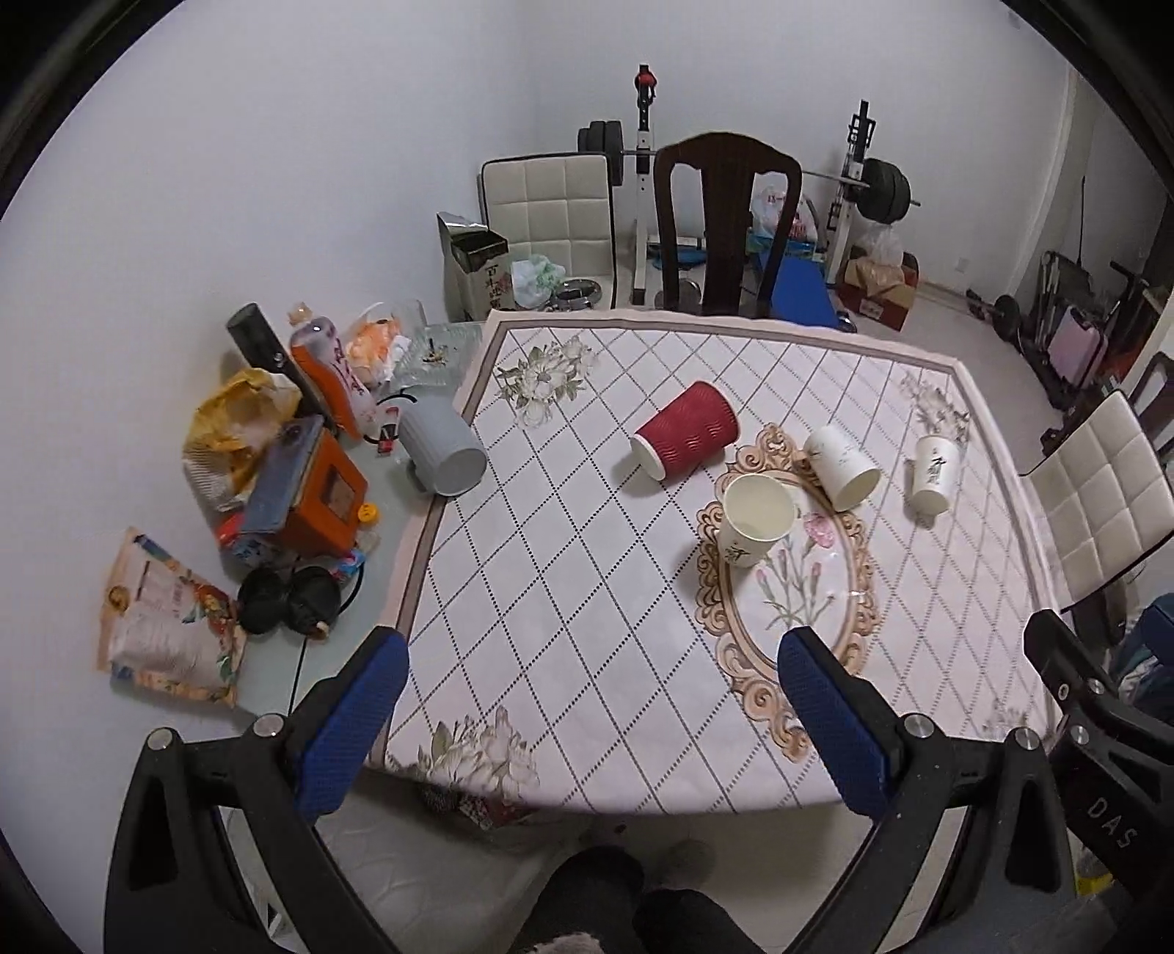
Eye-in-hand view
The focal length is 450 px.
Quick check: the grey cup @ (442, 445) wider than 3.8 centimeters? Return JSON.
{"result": true}

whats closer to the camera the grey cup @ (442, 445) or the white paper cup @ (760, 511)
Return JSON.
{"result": "white paper cup"}

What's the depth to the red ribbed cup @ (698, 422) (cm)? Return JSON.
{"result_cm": 48.7}

